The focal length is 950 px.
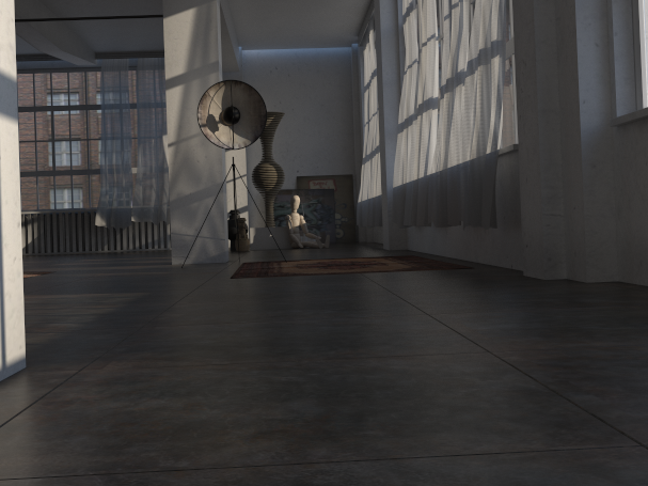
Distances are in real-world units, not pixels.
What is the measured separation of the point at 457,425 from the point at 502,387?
0.39 m

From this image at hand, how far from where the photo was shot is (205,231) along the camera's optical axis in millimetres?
10333

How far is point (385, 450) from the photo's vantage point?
1.52 m

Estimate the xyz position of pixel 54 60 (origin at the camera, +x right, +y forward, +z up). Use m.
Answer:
(-5.35, 18.74, 3.63)

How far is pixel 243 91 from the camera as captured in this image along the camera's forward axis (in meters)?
9.88

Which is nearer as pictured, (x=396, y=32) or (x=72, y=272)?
(x=72, y=272)

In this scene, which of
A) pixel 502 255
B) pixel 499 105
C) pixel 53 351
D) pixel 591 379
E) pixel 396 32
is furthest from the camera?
pixel 396 32

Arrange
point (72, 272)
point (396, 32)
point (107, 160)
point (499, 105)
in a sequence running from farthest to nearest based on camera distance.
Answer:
point (107, 160)
point (396, 32)
point (72, 272)
point (499, 105)

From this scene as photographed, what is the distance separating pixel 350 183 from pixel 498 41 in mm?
12815

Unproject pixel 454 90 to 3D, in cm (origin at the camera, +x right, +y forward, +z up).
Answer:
(110, 795, 129)

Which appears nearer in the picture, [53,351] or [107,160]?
[53,351]

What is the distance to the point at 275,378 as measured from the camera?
2275 mm

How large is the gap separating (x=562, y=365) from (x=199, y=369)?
922 millimetres

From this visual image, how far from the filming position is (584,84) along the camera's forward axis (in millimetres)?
5045

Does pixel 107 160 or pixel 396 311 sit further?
pixel 107 160

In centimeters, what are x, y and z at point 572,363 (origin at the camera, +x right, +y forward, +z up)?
(61, 232, -29)

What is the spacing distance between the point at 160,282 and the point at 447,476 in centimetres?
560

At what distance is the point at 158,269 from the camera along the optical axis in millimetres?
9094

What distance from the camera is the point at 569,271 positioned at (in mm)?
5370

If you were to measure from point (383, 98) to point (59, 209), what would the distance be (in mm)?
9066

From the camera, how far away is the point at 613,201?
5.06 m

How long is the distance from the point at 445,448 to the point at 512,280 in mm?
4081

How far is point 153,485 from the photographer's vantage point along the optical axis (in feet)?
4.49
